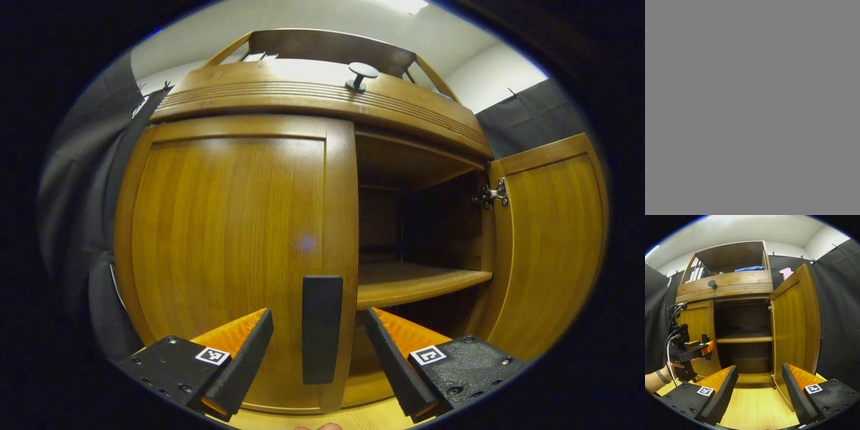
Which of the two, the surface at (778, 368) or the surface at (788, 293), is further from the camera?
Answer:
The surface at (778, 368)
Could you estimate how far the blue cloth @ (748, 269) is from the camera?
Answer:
49.2cm
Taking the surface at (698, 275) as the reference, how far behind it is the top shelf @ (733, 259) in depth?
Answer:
22.8cm
